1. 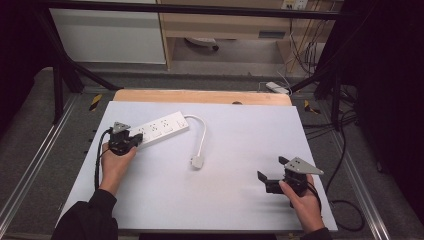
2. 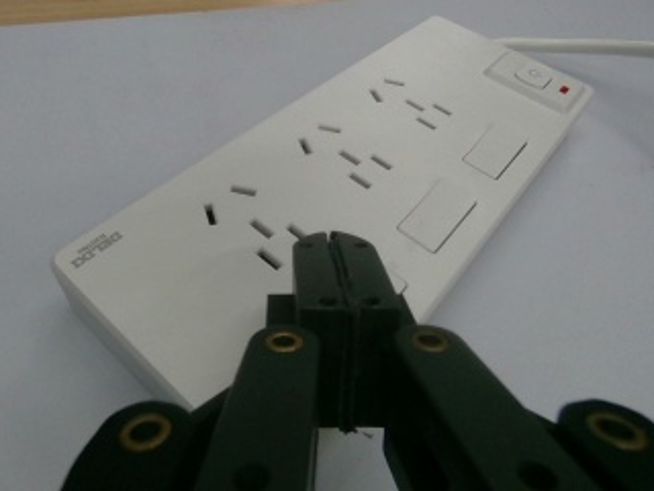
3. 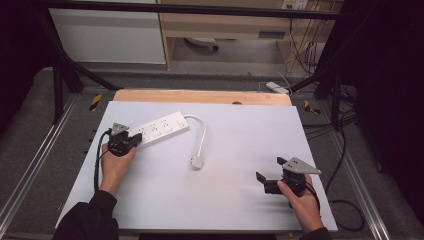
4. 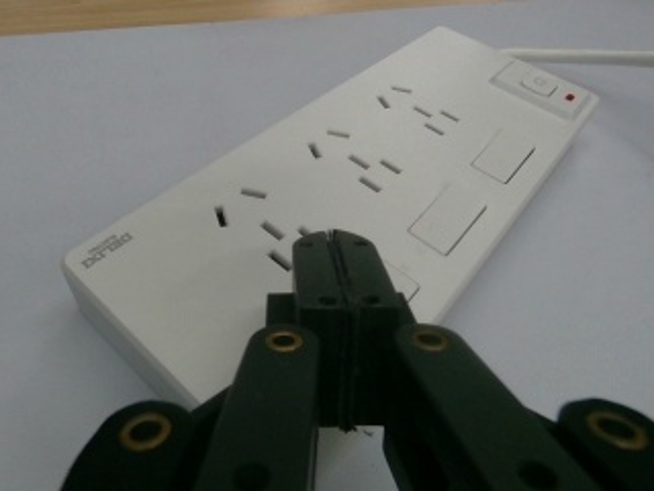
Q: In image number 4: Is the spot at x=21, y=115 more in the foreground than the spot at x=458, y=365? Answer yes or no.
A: No.
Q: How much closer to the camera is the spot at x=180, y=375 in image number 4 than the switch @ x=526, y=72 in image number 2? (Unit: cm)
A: 10.5
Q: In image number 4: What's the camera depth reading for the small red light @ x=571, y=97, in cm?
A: 20.4
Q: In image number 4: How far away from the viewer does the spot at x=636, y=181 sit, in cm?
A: 21.7
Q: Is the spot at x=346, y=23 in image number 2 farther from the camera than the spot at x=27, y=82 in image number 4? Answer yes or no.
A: Yes.
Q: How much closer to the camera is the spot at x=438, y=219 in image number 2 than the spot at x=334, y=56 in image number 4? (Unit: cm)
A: 10.1
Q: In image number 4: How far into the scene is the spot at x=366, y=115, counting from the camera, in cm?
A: 17.4
